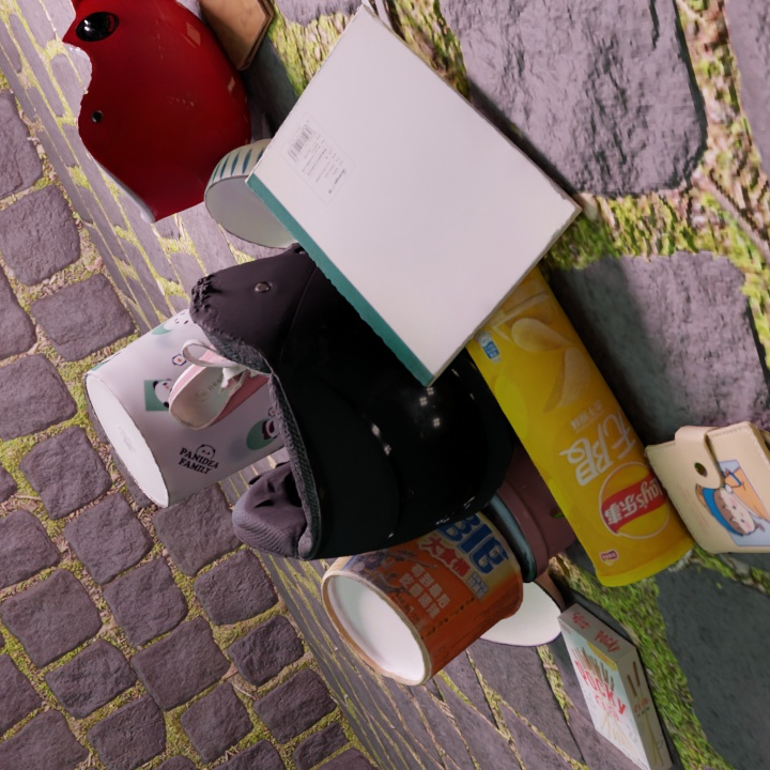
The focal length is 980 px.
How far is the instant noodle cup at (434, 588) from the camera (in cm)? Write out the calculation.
Endpoints: (347, 644), (498, 529)
True size ~ 16.2 cm
Size in pixels = sqrt((498 - 347)**2 + (644 - 529)**2) = 190 px
Distance from the camera = focal length * true size / size in pixels = 980 * 16.2 / 190 = 83.6 cm
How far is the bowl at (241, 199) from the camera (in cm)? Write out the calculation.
Endpoints: (254, 141), (281, 248)
True size ~ 10.3 cm
Size in pixels = sqrt((281 - 254)**2 + (248 - 141)**2) = 110 px
Distance from the camera = focal length * true size / size in pixels = 980 * 10.3 / 110 = 91.8 cm
